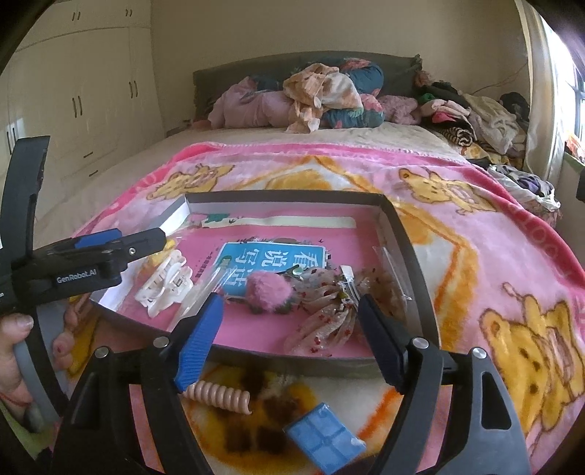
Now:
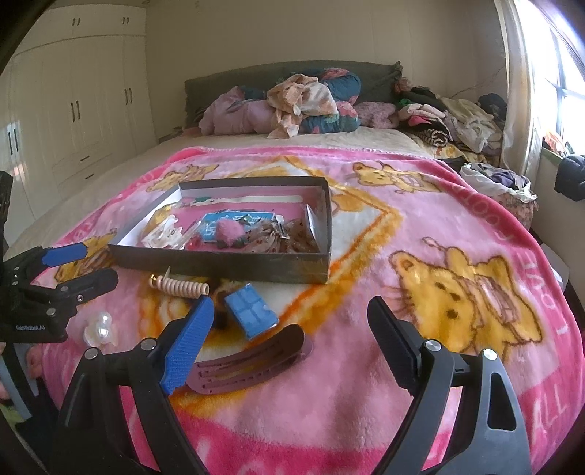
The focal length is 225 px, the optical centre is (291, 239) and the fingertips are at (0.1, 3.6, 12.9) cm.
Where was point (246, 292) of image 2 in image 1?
[321, 421]
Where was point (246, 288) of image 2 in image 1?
[321, 412]
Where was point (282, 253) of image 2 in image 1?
[374, 357]
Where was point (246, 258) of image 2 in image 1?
[315, 361]
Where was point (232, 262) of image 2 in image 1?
[288, 361]
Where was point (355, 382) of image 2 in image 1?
out of view
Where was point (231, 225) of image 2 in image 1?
[274, 284]
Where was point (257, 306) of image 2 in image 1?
[340, 440]
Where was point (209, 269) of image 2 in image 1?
[248, 363]
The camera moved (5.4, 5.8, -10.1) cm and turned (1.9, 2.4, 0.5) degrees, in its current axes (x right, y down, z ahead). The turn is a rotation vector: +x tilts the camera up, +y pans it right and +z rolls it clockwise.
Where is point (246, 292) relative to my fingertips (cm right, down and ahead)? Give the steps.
Same point in image 1: (321, 421)
Lens distortion: too large to triangulate
Depth ≈ 19.4 cm
Right of the camera ≈ -4.0 cm
Down from the camera ≈ 4.8 cm
From the fingertips = (right, down, depth) − fingertips = (-4.0, 4.8, 19.4) − (0.1, 3.6, 12.9) = (-4.1, 1.2, 6.5) cm
Between the fingers? no
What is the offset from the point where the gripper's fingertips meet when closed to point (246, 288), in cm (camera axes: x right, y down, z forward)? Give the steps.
Same point in image 1: (321, 412)
Lens distortion: too large to triangulate
Depth ≈ 19.7 cm
Right of the camera = (x − centre x) × depth ÷ focal length = (246 − 291) × 19.7 ÷ 225 = -3.9 cm
Down from the camera = (y − centre y) × depth ÷ focal length = (288 − 239) × 19.7 ÷ 225 = 4.3 cm
From the fingertips = (right, down, depth) − fingertips = (-3.9, 4.3, 19.7) − (0.1, 3.6, 12.9) = (-4.0, 0.7, 6.8) cm
Between the fingers? no
